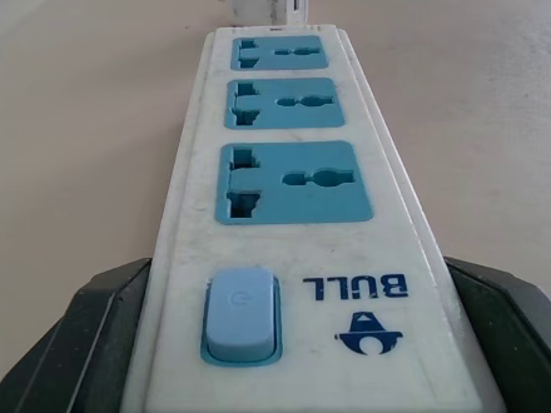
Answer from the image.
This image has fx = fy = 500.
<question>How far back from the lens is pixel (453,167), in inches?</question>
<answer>7.1 inches.</answer>
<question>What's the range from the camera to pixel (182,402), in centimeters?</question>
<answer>6.7 centimeters.</answer>
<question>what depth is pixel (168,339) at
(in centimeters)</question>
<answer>7.6 centimeters.</answer>
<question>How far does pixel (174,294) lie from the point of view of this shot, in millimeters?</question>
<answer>84 millimeters.</answer>
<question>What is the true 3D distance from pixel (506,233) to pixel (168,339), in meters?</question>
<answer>0.115 meters.</answer>
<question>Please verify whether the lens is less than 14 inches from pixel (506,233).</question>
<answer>Yes.</answer>
